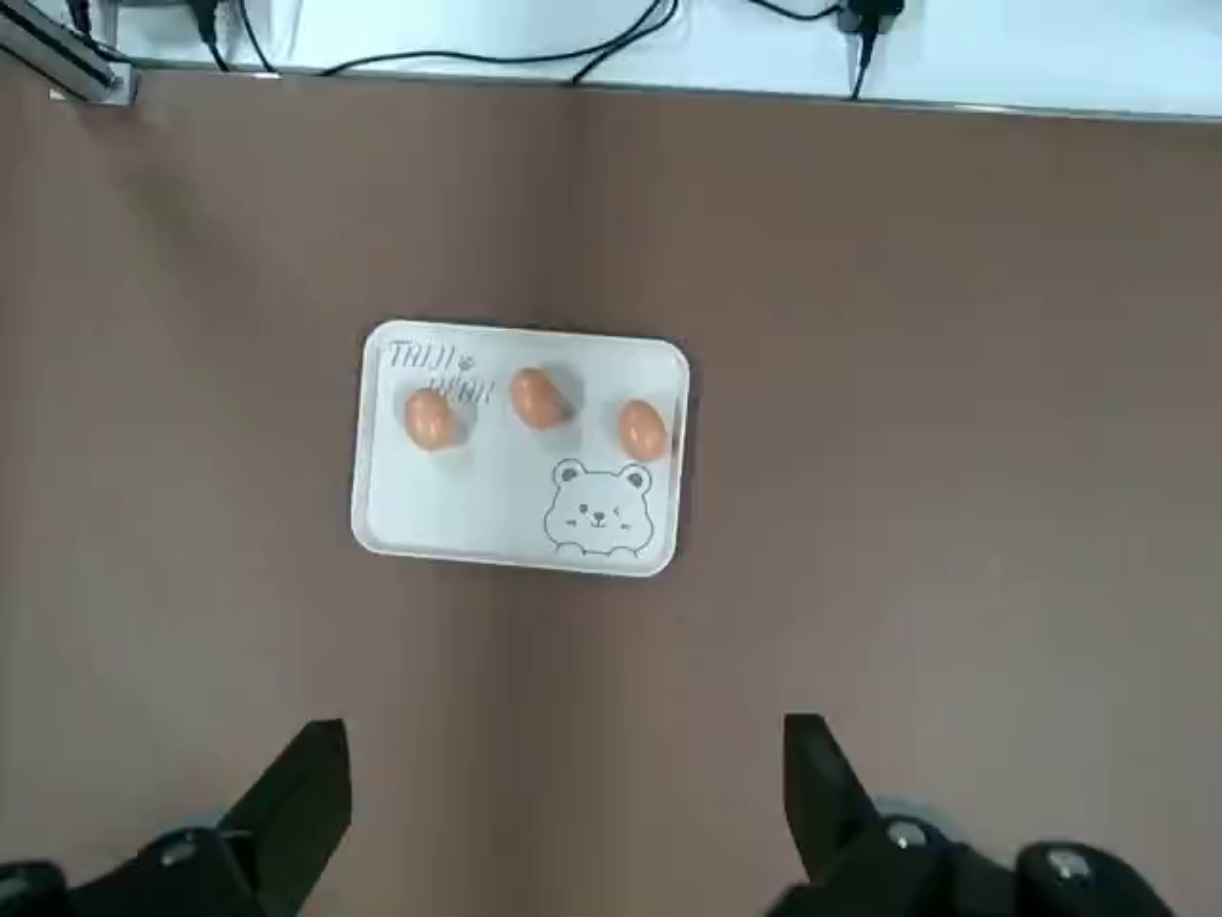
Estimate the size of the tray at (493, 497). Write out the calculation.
True size: about 31.1 cm
Edges: (358, 435), (682, 461)
Apparent size = sqrt((682 - 358)^2 + (461 - 435)^2) = 325 px
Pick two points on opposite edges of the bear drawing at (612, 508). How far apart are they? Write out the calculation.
True size: about 9.2 cm
Edges: (552, 504), (649, 512)
Apparent size = sqrt((649 - 552)^2 + (512 - 504)^2) = 97 px
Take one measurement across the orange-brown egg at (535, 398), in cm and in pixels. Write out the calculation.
True size: about 5.7 cm
Edges: (518, 373), (554, 425)
Apparent size = sqrt((554 - 518)^2 + (425 - 373)^2) = 63 px
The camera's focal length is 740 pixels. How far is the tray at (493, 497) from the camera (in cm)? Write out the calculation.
Depth = focal length * true size / apparent size = 740 * 31.1 / 325 = 70.8 cm
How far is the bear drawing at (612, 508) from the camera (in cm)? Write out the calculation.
Depth = focal length * true size / apparent size = 740 * 9.2 / 97 = 70.2 cm
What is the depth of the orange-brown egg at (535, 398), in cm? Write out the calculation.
Depth = focal length * true size / apparent size = 740 * 5.7 / 63 = 67.0 cm
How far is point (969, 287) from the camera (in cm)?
69.0
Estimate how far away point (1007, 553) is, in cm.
68.6
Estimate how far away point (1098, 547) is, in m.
0.683
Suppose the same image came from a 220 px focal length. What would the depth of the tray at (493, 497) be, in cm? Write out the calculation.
Depth = focal length * true size / apparent size = 220 * 31.1 / 325 = 21.1 cm
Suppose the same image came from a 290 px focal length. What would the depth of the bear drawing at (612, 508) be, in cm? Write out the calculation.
Depth = focal length * true size / apparent size = 290 * 9.2 / 97 = 27.5 cm
